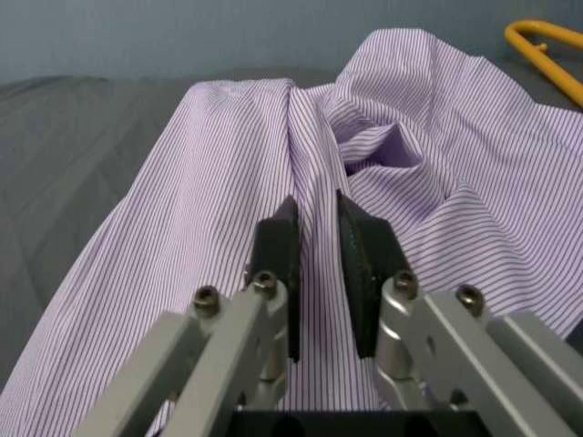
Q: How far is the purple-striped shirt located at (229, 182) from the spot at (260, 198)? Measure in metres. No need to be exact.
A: 0.02 m
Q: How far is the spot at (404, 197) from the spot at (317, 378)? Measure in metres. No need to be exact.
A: 0.09 m
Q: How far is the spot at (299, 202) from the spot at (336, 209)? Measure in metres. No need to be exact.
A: 0.02 m
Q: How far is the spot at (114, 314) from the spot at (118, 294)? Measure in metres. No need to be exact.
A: 0.01 m
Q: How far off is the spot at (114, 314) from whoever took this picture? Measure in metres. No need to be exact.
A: 0.17 m
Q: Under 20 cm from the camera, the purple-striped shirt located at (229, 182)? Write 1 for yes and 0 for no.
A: 1
